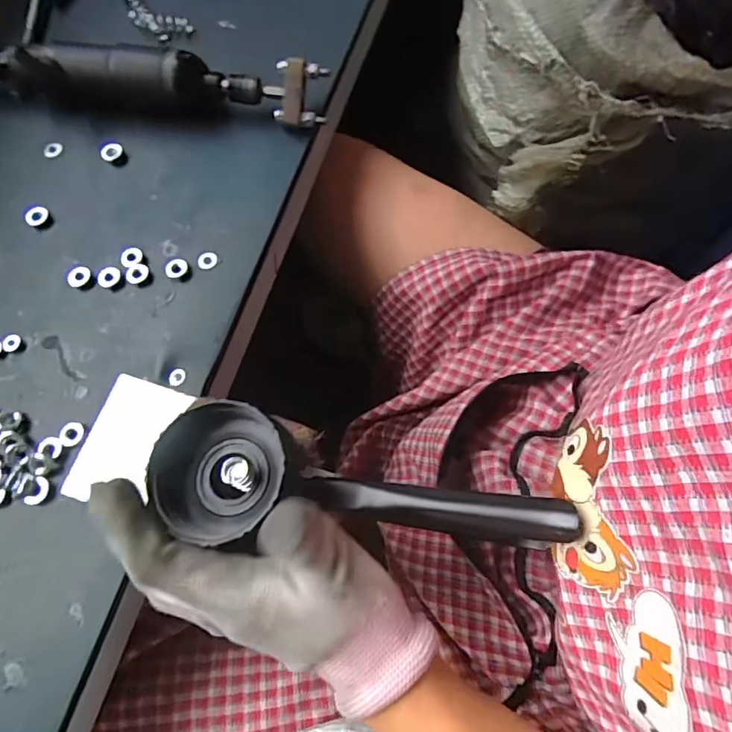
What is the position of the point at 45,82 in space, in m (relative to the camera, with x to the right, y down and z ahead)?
(-0.229, -0.203, 0.354)

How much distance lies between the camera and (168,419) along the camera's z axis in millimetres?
293

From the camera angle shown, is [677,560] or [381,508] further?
[381,508]

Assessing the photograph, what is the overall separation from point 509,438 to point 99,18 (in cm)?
45.9

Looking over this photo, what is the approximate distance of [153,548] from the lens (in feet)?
0.670

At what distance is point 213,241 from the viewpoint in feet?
1.116

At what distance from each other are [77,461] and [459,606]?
9.88 inches

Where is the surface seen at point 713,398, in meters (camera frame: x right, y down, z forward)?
(0.116, 0.011, 0.165)

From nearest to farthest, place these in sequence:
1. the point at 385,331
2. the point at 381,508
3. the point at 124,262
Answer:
the point at 381,508 → the point at 124,262 → the point at 385,331

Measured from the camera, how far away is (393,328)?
45.3 centimetres

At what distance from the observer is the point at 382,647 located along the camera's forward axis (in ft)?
0.713

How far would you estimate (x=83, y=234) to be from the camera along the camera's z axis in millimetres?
347

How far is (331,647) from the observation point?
0.691 ft

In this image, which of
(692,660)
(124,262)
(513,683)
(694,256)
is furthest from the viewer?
(694,256)

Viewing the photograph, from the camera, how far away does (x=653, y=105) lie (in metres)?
0.346

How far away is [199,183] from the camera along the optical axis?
36.1 centimetres

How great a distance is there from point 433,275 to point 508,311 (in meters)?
0.066

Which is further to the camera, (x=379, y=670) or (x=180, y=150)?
(x=180, y=150)

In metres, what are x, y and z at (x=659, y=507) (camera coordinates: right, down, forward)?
(0.112, 0.054, 0.190)

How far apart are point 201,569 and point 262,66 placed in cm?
43.0

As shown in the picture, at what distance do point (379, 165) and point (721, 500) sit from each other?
1.217 feet

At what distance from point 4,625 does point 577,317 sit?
41.9 centimetres

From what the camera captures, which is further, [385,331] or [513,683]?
[385,331]
